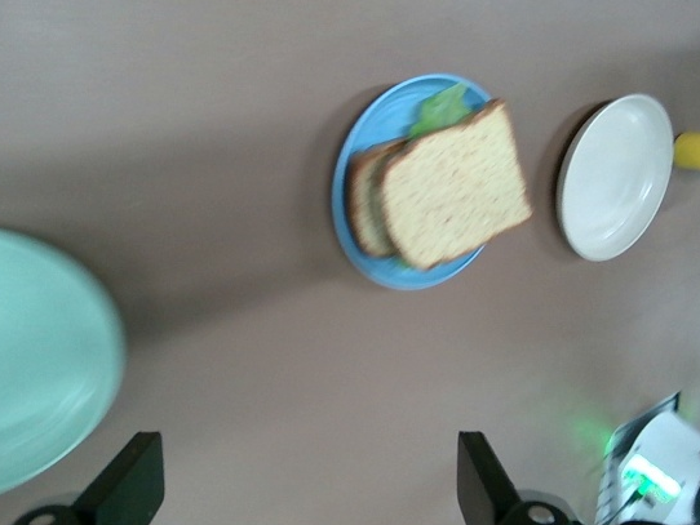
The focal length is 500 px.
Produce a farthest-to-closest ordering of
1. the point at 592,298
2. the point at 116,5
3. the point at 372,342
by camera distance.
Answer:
1. the point at 592,298
2. the point at 372,342
3. the point at 116,5

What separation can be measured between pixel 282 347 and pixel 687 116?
24.47 inches

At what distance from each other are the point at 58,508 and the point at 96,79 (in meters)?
0.305

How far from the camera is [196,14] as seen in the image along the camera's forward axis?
13.73 inches

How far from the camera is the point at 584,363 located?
28.76 inches

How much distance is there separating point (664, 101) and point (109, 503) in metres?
0.741

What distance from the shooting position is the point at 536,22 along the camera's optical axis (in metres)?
0.498

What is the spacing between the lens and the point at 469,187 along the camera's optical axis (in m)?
0.442

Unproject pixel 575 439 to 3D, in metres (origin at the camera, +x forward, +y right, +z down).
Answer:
(0.784, 0.351, 0.275)

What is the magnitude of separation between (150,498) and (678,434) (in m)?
0.942

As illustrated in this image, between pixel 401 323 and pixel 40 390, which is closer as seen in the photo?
pixel 40 390

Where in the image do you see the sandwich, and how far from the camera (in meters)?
(455, 185), 0.436 meters

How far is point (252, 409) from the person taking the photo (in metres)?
0.476

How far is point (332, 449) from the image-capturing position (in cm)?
54.2

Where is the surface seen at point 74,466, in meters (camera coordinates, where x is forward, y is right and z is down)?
(0.407, -0.226, 0.167)

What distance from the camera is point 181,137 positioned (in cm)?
37.0

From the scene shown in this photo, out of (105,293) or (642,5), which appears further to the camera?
(642,5)

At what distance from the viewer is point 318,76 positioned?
40.7 cm
